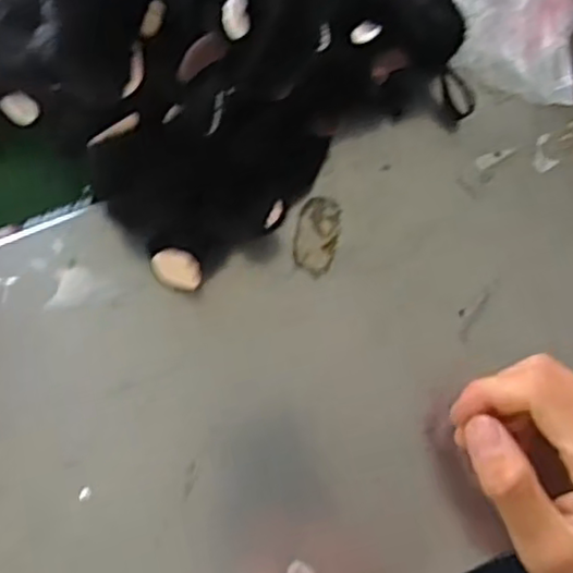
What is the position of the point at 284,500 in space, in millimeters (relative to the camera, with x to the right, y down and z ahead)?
(-1, 101, 360)

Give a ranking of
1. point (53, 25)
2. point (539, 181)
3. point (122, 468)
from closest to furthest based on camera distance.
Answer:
point (53, 25), point (122, 468), point (539, 181)

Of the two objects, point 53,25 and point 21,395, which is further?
point 21,395

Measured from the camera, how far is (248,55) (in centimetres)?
32.4

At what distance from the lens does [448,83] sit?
39.4 cm

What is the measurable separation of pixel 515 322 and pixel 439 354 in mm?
43

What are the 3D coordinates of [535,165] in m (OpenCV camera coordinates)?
(0.138, -0.069, 0.403)

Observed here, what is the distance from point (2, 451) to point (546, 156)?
32.3 centimetres

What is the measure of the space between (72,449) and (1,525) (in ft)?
0.145

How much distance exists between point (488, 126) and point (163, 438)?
244 millimetres

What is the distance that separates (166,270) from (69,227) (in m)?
0.066

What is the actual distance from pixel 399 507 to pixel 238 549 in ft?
0.260

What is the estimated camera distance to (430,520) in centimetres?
36.3

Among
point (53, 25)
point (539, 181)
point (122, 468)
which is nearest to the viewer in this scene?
point (53, 25)

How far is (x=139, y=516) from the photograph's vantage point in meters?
0.355

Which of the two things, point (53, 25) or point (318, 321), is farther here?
point (318, 321)

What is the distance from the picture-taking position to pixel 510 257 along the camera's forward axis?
392mm

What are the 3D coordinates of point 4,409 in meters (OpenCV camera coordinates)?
(-0.138, 0.058, 0.360)

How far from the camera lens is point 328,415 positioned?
1.210 feet

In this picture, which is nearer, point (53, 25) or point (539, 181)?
point (53, 25)

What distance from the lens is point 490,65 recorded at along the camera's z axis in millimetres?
400

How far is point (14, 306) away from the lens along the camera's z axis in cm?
36.7

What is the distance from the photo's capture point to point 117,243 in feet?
1.254
